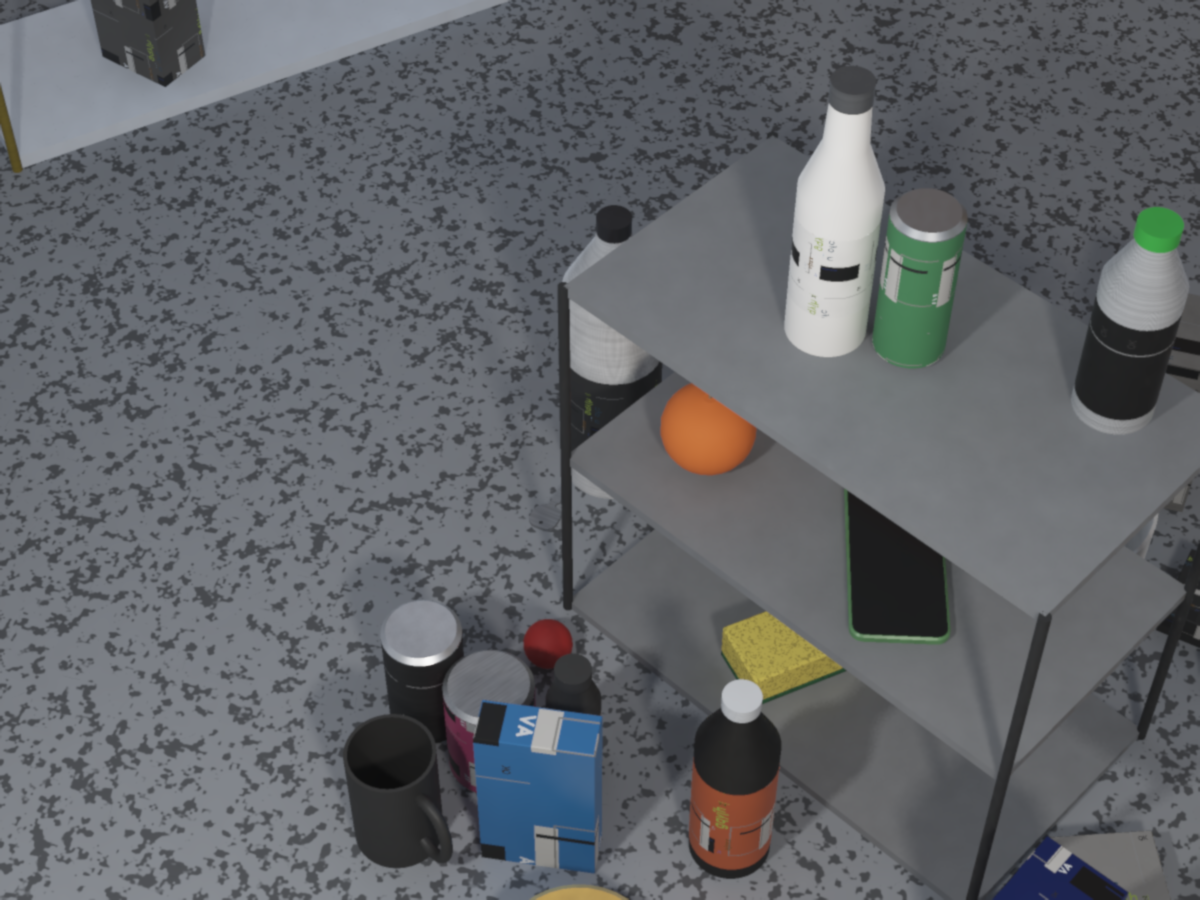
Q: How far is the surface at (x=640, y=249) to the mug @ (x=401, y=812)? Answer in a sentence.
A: The mug @ (x=401, y=812) lies at a distance from the surface at (x=640, y=249) of about 47 centimetres.
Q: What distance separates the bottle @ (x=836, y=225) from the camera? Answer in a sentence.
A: The z-distance from the camera to the bottle @ (x=836, y=225) is 148 centimetres.
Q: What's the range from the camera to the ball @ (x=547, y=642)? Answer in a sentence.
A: The z-distance from the camera to the ball @ (x=547, y=642) is 185 centimetres.
